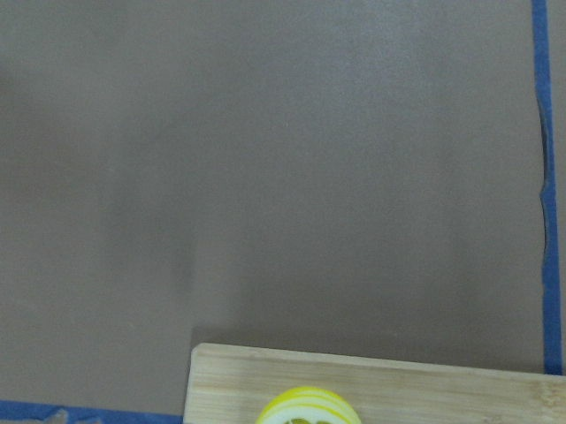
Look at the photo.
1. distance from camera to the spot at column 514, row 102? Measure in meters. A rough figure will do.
0.26 m
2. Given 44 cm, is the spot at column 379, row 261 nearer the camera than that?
yes
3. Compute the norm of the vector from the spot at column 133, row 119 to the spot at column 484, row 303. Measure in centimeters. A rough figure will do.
24 cm
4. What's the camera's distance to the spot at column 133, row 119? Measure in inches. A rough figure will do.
10 in
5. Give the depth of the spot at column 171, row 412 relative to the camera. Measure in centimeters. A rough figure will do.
23 cm
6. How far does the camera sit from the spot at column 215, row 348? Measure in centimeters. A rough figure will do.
22 cm
